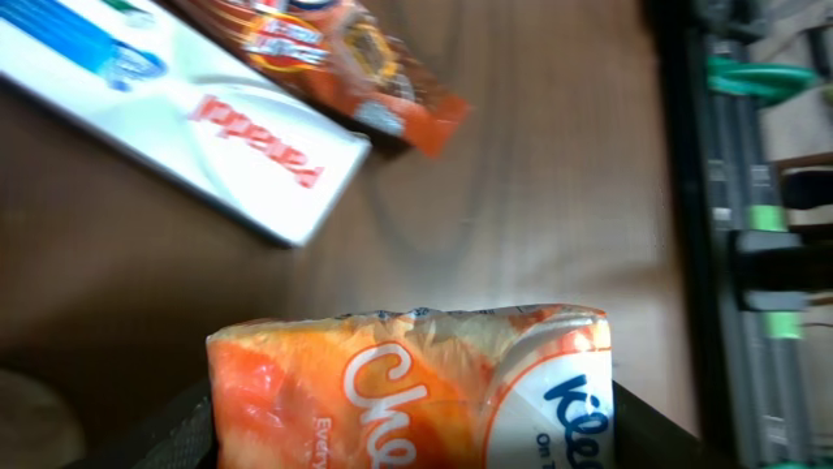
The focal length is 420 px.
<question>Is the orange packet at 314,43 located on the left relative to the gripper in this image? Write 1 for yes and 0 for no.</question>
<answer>1</answer>
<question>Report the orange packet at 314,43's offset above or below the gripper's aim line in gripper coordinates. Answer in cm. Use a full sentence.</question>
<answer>The gripper's vertical error to the orange packet at 314,43, expressed in its own frame, is 6.7 cm up.</answer>
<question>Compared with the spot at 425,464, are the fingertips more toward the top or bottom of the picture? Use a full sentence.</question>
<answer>The fingertips are closer to the top edge than the spot at 425,464.</answer>
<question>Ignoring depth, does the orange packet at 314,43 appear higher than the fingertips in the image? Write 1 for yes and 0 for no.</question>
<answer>1.</answer>
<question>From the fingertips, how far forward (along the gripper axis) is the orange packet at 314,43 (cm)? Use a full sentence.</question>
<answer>Measured along the approach axis, the fingertips are short of the orange packet at 314,43 by 11.7 cm.</answer>
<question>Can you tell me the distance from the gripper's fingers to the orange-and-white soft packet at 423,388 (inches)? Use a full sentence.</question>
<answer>The orange-and-white soft packet at 423,388 is located 0.9 in from the end effector's fingertips.</answer>
